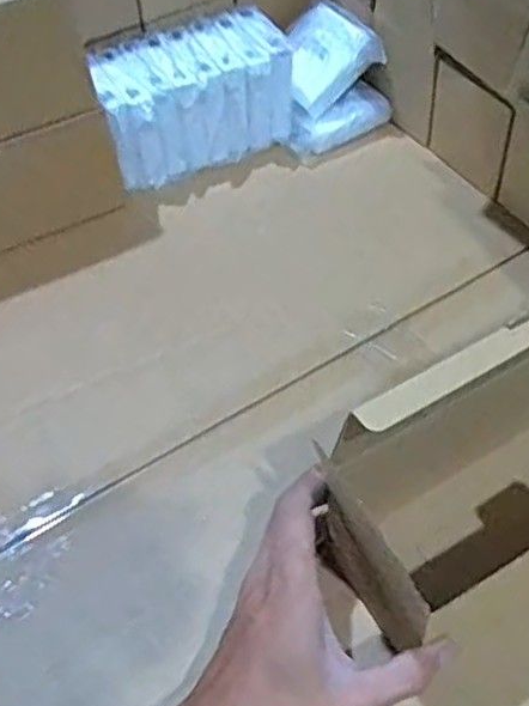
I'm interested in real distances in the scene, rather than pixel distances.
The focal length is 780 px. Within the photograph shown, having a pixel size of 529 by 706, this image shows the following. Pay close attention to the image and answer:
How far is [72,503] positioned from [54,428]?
0.063 m

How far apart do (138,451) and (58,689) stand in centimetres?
15.5

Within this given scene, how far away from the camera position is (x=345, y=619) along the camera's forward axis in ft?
1.482

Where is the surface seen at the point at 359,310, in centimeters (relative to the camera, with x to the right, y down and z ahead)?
(7.5, -3.3, 60.6)

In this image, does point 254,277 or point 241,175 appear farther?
point 241,175

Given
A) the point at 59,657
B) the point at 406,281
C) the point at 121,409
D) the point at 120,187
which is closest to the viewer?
the point at 59,657

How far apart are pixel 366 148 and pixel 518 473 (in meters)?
0.358

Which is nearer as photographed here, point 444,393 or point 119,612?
point 444,393

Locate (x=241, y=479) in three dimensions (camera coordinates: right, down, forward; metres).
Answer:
(-0.015, 0.083, 0.520)

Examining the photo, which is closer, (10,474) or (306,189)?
(10,474)

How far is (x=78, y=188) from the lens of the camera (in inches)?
26.65

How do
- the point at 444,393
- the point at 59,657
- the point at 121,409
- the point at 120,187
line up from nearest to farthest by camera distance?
the point at 444,393
the point at 59,657
the point at 121,409
the point at 120,187

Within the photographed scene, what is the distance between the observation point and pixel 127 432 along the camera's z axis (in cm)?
54.9

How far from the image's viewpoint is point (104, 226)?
0.691 metres

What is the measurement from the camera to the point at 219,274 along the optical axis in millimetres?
651

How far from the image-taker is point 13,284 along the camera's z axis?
68.0 cm

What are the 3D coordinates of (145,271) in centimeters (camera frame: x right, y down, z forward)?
(-9.8, -6.8, 66.1)

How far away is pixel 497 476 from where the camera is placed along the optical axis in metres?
0.505

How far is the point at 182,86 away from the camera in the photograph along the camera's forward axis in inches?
26.12

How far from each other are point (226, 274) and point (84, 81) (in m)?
0.186

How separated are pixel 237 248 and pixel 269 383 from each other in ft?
0.490

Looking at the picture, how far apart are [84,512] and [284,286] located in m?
0.237

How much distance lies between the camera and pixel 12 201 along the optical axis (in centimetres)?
65.3
